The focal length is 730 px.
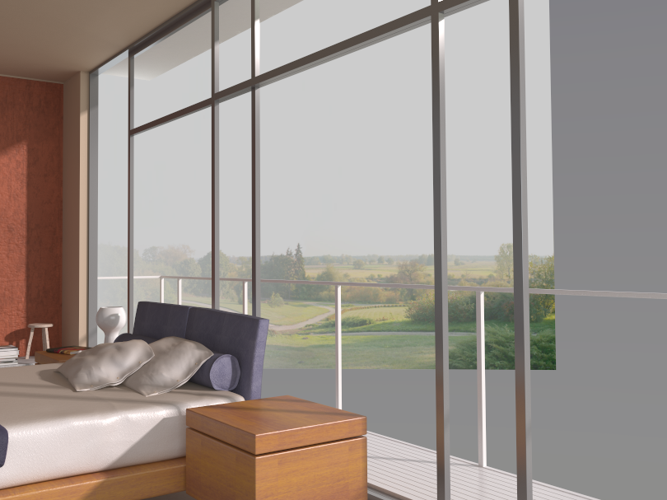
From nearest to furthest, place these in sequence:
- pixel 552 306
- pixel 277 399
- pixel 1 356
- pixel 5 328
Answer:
1. pixel 277 399
2. pixel 1 356
3. pixel 5 328
4. pixel 552 306

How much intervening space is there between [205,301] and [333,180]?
5825 mm

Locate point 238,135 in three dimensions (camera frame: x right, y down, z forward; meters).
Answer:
(-3.18, -3.83, 24.24)

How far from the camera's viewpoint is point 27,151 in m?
7.47

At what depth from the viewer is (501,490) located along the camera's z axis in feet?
12.3

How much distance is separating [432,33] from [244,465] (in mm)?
2079

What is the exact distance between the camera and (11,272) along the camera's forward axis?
7.37 m

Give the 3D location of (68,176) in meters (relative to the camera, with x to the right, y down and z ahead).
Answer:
(-2.76, -0.76, 7.51)

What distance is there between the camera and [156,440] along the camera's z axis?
132 inches

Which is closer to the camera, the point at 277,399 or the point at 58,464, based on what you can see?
the point at 58,464

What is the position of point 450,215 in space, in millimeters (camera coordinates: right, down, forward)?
(3815, -1130, 23874)

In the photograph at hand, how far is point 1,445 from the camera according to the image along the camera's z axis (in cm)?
292

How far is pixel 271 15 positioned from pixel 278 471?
388cm

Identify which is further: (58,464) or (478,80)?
(478,80)

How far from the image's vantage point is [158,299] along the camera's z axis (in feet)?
79.8

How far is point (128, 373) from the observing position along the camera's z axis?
154 inches

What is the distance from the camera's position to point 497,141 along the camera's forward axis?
78.2 ft

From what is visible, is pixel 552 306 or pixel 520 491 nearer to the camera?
pixel 520 491

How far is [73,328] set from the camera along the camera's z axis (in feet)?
24.1

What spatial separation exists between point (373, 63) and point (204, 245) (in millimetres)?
8216

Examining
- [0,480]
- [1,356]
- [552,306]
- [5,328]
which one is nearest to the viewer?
[0,480]

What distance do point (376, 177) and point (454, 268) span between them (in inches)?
153

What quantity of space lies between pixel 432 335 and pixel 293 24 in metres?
11.3
